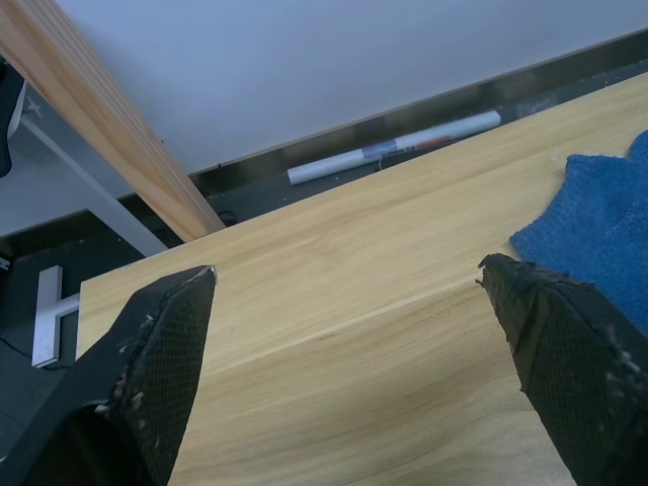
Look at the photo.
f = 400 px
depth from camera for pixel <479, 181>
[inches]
10.7 in
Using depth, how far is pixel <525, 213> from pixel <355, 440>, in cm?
16.9 cm
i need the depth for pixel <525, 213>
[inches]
9.8 in
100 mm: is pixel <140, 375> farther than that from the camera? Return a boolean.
false
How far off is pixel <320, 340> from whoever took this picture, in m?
0.233 m
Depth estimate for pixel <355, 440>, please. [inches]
7.8 in
